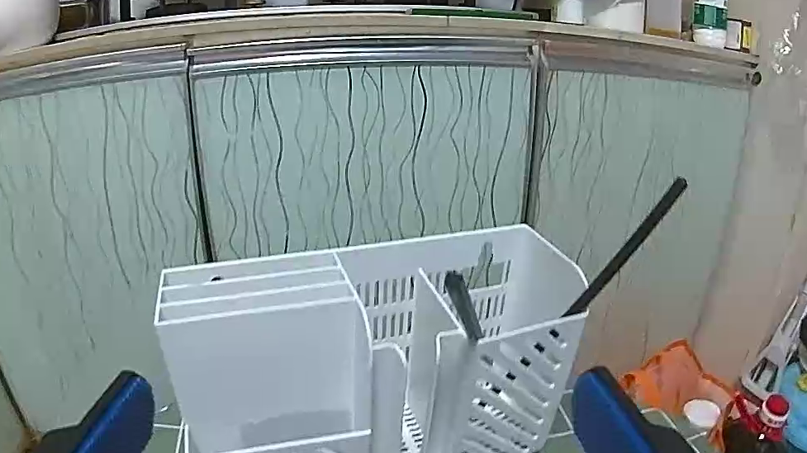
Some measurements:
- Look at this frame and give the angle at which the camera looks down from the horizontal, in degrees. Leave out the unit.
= 23
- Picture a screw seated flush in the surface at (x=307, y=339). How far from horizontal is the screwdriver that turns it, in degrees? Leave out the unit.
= 10
